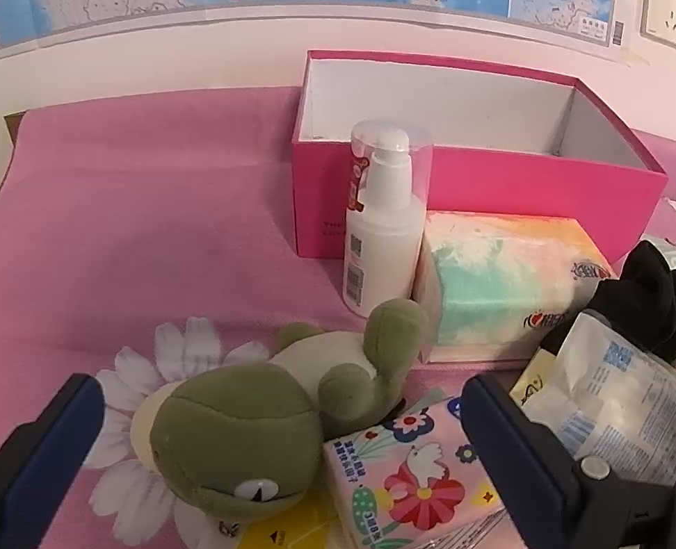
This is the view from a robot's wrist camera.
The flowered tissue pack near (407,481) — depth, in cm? 14.1 cm
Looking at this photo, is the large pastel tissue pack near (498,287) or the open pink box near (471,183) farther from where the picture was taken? the open pink box
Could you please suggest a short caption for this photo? Green plush toy among household items
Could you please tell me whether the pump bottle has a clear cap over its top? Yes, a clear cap covers the top of the pump bottle.
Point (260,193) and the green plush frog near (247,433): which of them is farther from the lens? point (260,193)
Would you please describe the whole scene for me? A green plush toy lies on a pink cloth with a white flower print, between the dark jaws of a gripper. Around it are a flowered pack, a larger pastel pack, a white pump bottle with a clear cap, and some black fabric beside a whitish packet. An open pink box stands at the back, near a wall with part of a map on it.
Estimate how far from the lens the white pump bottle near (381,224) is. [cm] 22.4 cm
